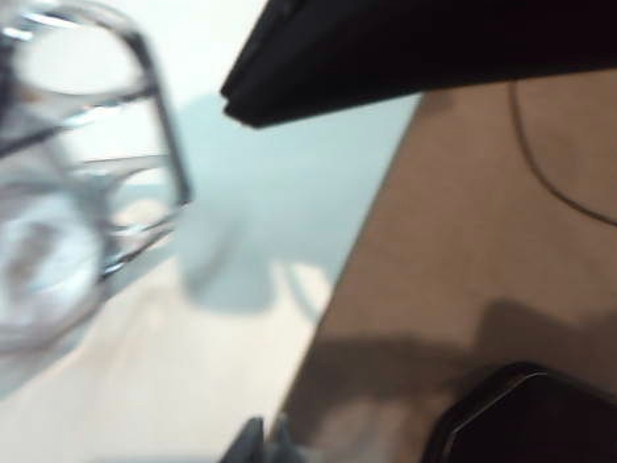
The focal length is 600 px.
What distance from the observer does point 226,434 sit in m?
0.192

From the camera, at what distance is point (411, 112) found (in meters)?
0.226

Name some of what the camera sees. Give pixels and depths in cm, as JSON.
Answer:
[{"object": "cup", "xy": [38, 213], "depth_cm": 21.2}]

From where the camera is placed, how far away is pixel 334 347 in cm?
90.7

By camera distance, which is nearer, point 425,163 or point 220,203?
point 220,203

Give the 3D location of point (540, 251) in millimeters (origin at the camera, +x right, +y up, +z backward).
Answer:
(370, -32, -948)

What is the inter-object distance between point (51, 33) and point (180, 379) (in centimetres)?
14.3

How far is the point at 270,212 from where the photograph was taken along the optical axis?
8.42 inches

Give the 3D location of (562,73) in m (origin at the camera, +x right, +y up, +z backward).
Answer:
(0.045, 0.028, -0.105)

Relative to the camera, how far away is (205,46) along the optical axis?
234 mm

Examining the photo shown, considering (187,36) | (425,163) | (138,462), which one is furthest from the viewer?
(425,163)

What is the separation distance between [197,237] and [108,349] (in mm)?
46

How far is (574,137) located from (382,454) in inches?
23.98

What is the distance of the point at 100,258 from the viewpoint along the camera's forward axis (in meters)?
0.208

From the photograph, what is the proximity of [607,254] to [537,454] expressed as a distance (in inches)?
14.44

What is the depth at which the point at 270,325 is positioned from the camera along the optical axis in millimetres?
202

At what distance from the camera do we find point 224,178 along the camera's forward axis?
218mm

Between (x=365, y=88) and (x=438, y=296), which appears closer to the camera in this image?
(x=365, y=88)
